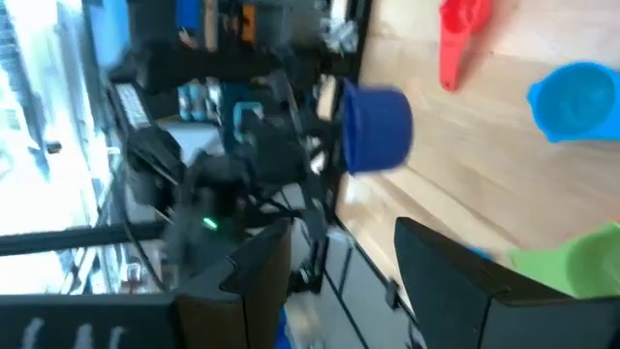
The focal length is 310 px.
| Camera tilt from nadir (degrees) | 68 deg |
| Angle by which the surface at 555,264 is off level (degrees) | 12 deg |
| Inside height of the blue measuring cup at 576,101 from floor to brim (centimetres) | 2.6cm |
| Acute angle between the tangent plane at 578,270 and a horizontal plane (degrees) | 71 deg |
